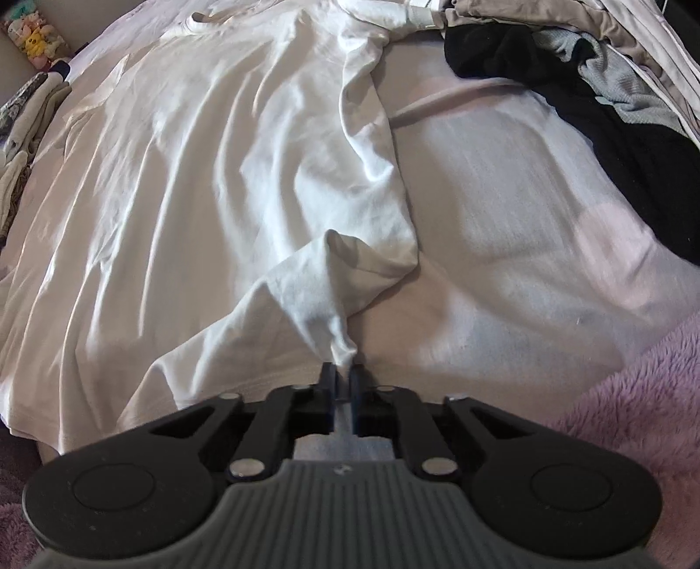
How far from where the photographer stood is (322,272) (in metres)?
0.14

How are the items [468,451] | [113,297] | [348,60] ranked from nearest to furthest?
1. [468,451]
2. [113,297]
3. [348,60]

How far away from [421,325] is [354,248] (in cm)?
5.4

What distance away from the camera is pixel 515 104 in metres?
0.20

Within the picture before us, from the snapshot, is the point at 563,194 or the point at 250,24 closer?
the point at 563,194

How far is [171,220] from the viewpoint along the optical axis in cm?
22.6

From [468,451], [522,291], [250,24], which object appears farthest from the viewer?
[250,24]

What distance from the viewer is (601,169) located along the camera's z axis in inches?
6.83

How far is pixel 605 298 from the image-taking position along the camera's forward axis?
15.1cm

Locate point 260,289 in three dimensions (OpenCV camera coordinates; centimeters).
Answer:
(-3.8, -0.2, 14.6)

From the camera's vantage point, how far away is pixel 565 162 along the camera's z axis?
7.17 inches

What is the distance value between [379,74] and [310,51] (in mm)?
81

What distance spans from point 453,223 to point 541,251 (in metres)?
0.06

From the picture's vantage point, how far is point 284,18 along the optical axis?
0.28 metres

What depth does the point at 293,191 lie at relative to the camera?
0.20 metres

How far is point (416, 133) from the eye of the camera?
0.21 m

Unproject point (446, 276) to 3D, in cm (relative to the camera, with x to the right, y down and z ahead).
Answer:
(5.6, -1.0, 17.4)

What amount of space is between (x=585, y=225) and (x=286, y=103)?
0.812 feet

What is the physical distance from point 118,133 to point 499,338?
1.483ft

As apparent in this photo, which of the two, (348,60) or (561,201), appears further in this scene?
(348,60)

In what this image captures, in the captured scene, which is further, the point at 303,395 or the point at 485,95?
the point at 485,95

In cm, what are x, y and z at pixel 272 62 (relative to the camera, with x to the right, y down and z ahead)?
(-7.3, -23.6, 26.7)

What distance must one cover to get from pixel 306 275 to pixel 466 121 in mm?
172
